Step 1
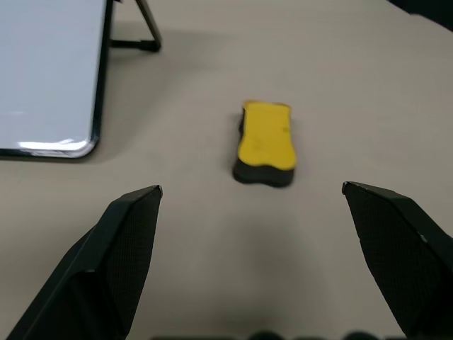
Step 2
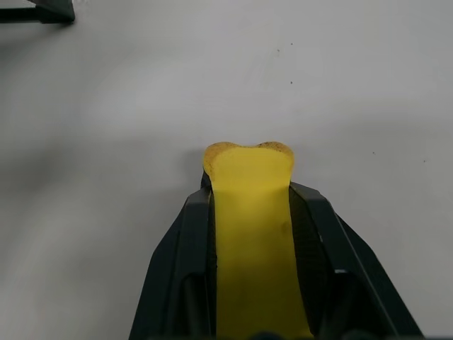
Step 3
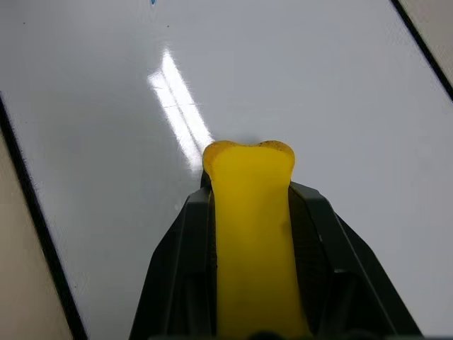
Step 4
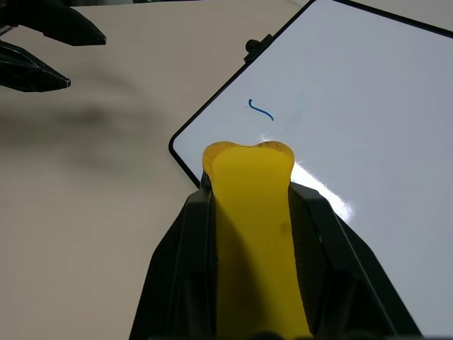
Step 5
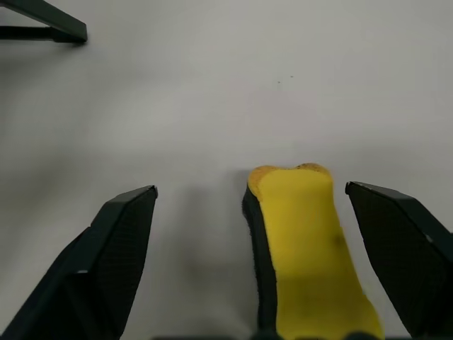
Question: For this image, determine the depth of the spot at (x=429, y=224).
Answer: It's about 6.7 cm away.

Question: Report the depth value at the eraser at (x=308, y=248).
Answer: 10.4 cm or so.

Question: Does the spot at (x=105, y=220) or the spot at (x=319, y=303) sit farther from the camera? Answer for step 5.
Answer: Farther: the spot at (x=319, y=303)

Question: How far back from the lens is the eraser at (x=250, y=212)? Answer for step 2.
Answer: 9.1 cm.

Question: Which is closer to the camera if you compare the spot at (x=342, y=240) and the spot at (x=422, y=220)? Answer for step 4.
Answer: The spot at (x=342, y=240), by the look of it.

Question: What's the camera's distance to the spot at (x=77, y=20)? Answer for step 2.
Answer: Roughly 15.3 cm from the viewpoint.

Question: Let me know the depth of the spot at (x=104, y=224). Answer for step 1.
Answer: Close to 6.9 cm.

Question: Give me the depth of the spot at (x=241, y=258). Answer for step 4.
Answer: Somewhere near 8.3 cm.

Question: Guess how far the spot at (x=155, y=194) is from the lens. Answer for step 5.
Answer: It's roughly 10.0 cm from the lens.

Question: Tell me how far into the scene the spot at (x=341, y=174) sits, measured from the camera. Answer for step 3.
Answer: 12.9 cm.

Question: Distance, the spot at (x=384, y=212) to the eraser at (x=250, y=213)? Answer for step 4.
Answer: Looks like 11.4 cm.

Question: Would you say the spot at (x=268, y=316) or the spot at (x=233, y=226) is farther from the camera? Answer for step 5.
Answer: The spot at (x=233, y=226) is further away.

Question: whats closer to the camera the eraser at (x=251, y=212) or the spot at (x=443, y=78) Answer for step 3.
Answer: The eraser at (x=251, y=212) is the nearer one.

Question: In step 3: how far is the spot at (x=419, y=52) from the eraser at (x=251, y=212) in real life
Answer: Estimated: 14.0 cm.

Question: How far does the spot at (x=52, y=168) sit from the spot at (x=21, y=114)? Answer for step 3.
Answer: I get 2.6 cm.

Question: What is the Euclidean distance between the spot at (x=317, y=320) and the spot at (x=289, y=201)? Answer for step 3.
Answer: Looks like 3.5 cm.

